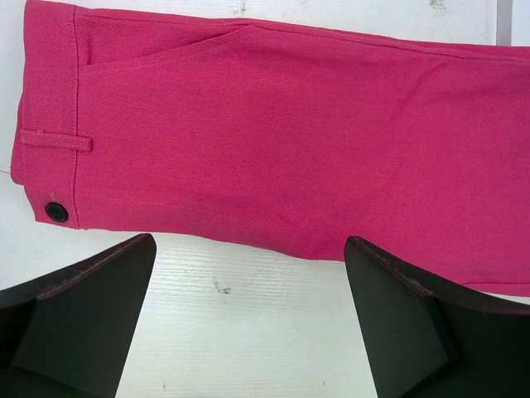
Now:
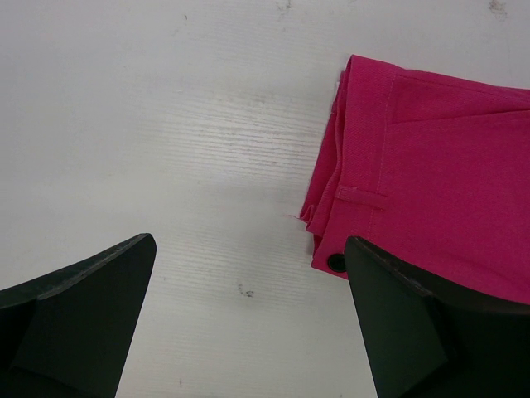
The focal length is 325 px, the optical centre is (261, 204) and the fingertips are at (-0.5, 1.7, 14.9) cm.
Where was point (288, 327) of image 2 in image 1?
[267, 320]
